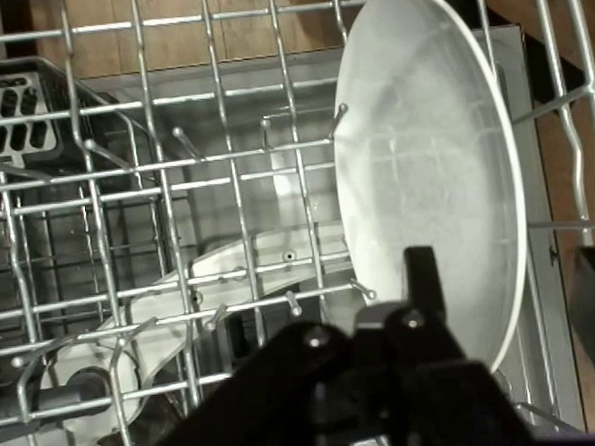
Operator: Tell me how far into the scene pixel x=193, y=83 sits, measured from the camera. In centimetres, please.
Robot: 80.4 cm or so.
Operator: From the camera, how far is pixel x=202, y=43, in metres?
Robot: It's 1.022 m away.
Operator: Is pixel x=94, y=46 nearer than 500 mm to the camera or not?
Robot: No.
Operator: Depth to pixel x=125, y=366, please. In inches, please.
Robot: It's roughly 16.7 in from the lens.
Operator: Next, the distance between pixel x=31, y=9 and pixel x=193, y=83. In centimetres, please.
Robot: Approximately 35.6 cm.
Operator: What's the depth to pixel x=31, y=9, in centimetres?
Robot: The depth is 100.8 cm.
